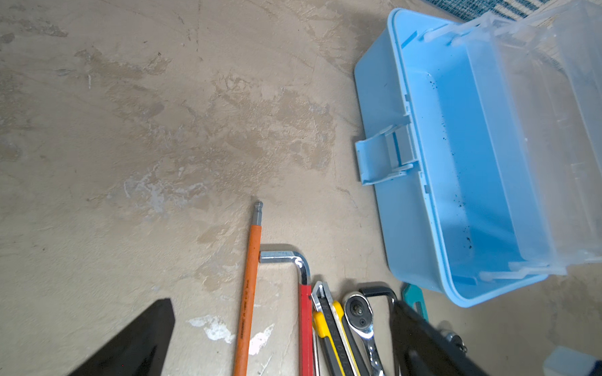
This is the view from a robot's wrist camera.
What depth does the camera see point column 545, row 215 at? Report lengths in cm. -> Approximately 22.2 cm.
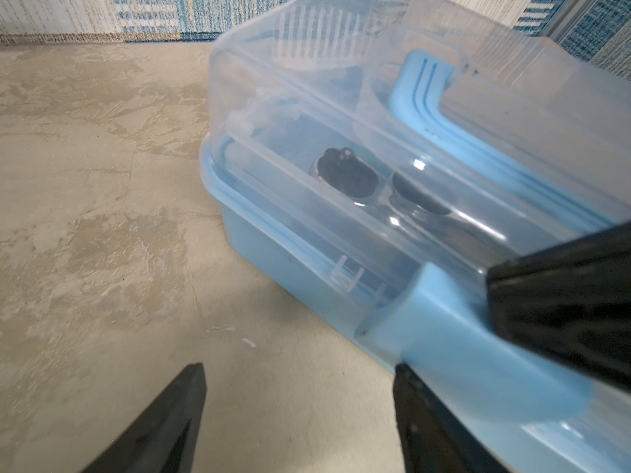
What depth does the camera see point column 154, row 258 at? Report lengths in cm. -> Approximately 17.5 cm.
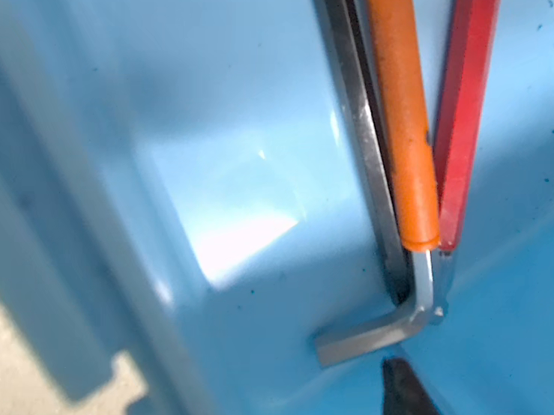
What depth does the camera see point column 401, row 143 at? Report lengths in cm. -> Approximately 12.7 cm.
